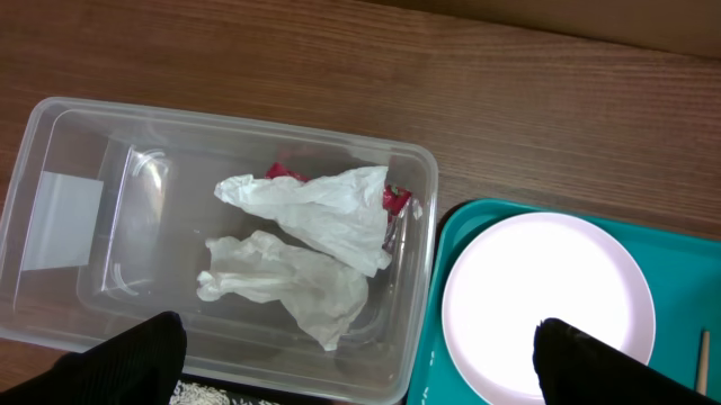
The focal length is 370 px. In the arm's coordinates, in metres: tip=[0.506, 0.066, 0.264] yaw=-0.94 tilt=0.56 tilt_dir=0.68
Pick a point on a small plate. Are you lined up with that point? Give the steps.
Small plate: pixel (550, 304)
Going straight down, the gripper lands at: (367, 269)
Offset right in the picture ~ 0.172 m
Offset up in the picture ~ -0.034 m
Picture right, in the arm's axes = (cos(yaw), sin(yaw)) = (cos(-0.94), sin(-0.94)) = (0.590, -0.808)
Picture up, in the arm's axes = (-sin(yaw), cos(yaw)) = (0.808, 0.590)
Move = offset right * picture right + offset up * picture up = 0.172 * (0.590, -0.808) + (-0.034) * (0.808, 0.590) = (0.074, -0.159) m
Target = tip + move = (0.506, 0.066) + (0.074, -0.159) = (0.580, -0.093) m
Length of the move = sqrt(0.074**2 + (-0.159)**2) = 0.175 m
Lined up (within 0.02 m)? 0.175 >= 0.02, so no
